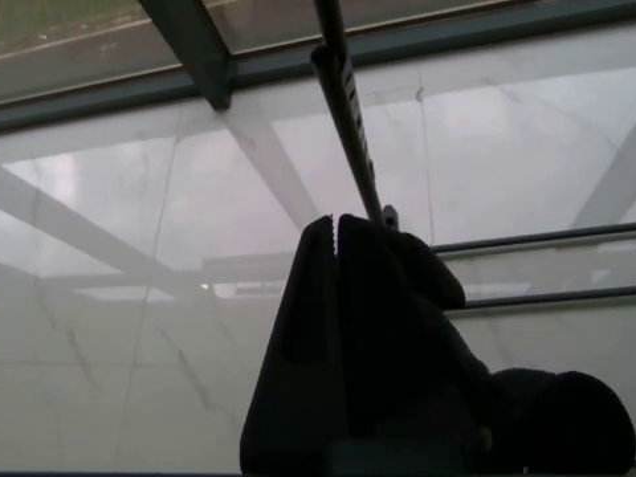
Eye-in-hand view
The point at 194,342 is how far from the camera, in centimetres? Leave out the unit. 101.8
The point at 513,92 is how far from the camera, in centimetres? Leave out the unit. 103.6
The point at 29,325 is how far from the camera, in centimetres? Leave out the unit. 113.3
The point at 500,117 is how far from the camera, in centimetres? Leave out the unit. 102.6
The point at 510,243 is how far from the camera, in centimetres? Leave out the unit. 92.9
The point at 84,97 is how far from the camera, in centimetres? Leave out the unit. 129.8
